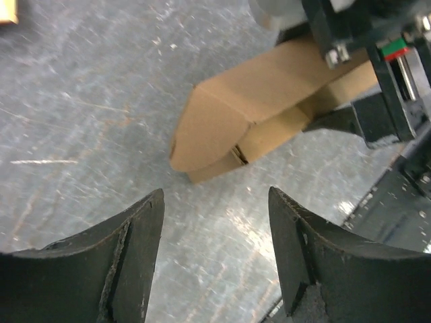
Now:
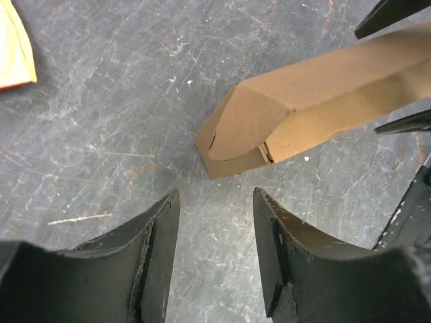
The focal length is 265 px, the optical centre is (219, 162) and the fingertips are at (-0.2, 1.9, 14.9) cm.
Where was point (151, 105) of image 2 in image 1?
[131, 63]
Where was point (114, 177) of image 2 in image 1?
[84, 127]
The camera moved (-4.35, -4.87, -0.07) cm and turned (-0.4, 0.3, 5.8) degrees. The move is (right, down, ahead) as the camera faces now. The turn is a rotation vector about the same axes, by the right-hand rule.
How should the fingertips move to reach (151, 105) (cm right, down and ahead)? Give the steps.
Match in image 1: (131, 63)
Lens distortion: small
Without the rotation = (131, 63) rotated by (0.4, -0.3, -5.8) degrees = (120, 70)
Parallax in y = 70 - 105 = -35 px
Pixels from centre = 70 - 162 = -92 px
Depth = (focal length × move down - pixels from centre × move ahead) / parallax = (265 × (-4.87) - (-92) × (-0.07)) / (-35) = (-1290.55 - 6.44) / (-35) = -1296.99 / (-35) = 37.1 cm
Right of the camera = (x - centre x) × depth / focal length = (151 - 219) × 37.1 / 265 = -9.5 cm
Down from the camera = (y - centre y) × depth / focal length = (105 - 162) × 37.1 / 265 = -8.0 cm
From the fingertips = (right, down, depth) - fingertips = (-9.5, -8.0, 37.1) - (-0.2, 1.9, 14.9) = (-9.3, -9.9, 22.2) cm
If I closed now, would that point be between the fingertips? no
